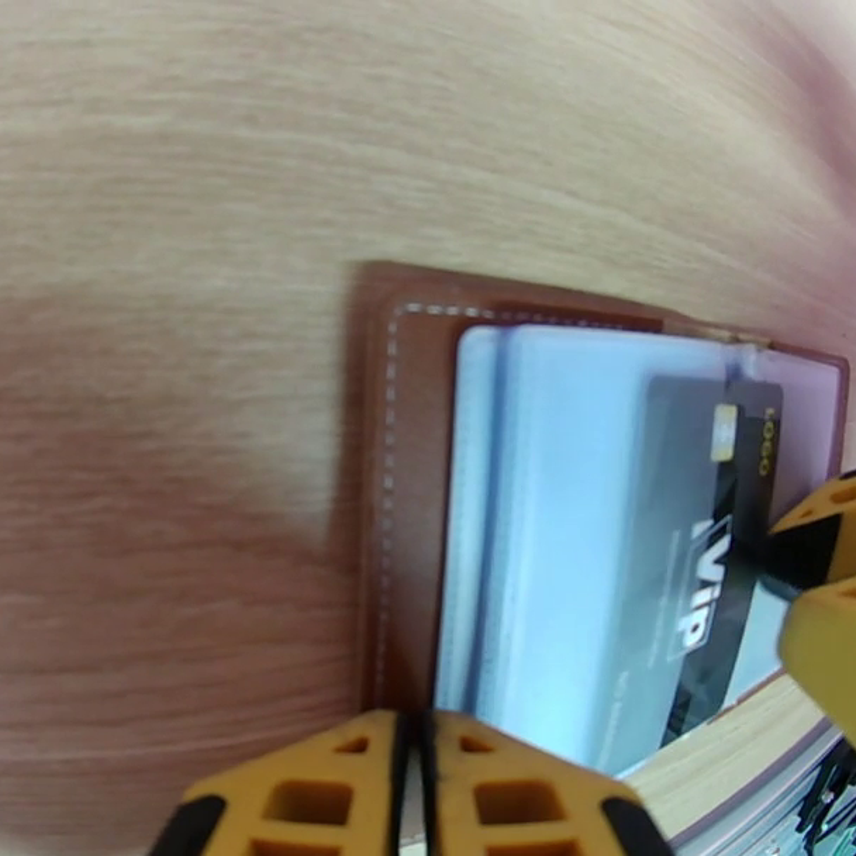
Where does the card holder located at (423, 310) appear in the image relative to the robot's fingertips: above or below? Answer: above
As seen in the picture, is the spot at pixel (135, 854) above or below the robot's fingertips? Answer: below
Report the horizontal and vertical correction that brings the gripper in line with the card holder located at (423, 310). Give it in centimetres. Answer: 0.0 to the right / 6.2 up
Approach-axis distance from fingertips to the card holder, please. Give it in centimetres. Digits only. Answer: 2.4
